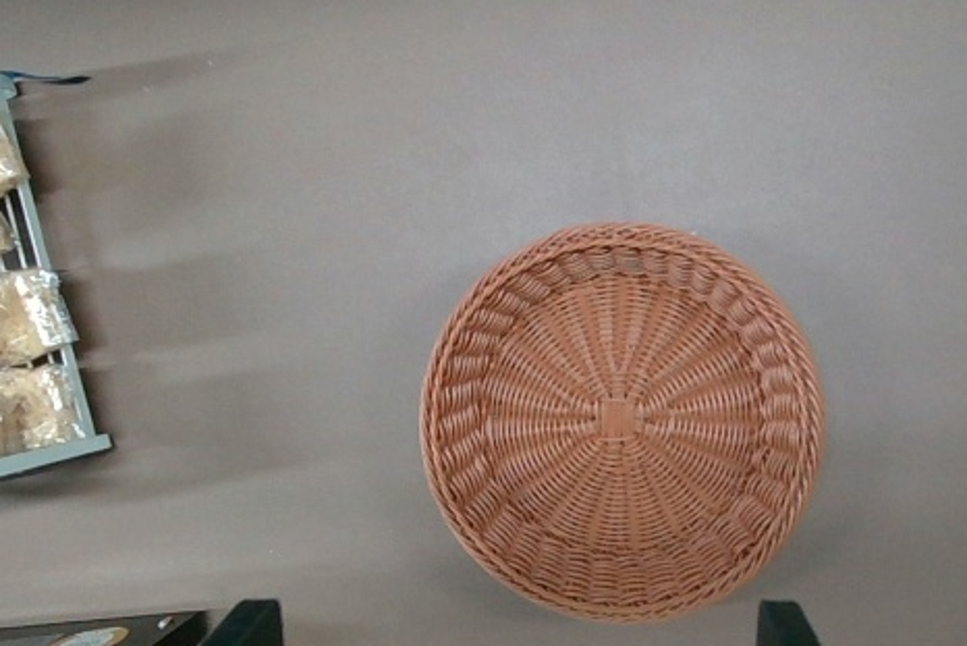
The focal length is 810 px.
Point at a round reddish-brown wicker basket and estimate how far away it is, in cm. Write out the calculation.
Pixel: (625, 416)
Endpoints: (422, 422), (822, 422)
Span in pixels = 822 - 422 = 400 px
Actual span ~ 28.8 cm
Depth = focal length * actual span / span in pixels = 810 * 28.8 / 400 = 58.3 cm
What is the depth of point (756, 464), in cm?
60.7
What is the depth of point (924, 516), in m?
0.624
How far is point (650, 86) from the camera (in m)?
0.616
